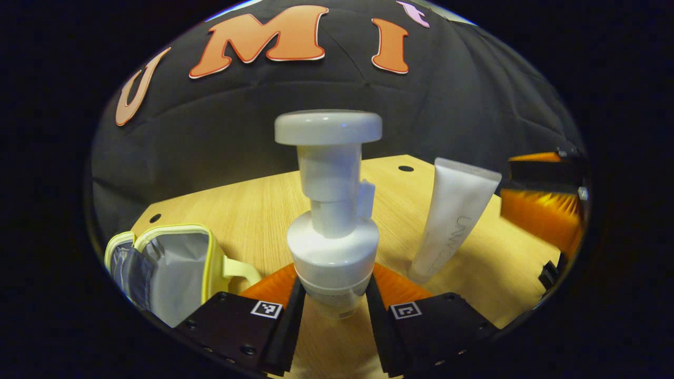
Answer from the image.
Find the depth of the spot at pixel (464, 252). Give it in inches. 8.6 inches
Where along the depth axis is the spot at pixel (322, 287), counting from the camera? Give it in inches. 3.4 inches
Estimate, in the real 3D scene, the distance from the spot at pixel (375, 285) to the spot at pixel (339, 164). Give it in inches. 3.8 inches
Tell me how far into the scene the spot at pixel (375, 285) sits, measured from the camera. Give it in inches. 3.9 inches
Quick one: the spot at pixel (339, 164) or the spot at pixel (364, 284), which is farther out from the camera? The spot at pixel (364, 284)
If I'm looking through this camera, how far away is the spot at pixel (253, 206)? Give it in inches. 15.0 inches
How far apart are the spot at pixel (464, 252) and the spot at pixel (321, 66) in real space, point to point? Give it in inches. 23.9 inches
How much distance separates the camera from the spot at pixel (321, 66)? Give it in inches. 13.7 inches
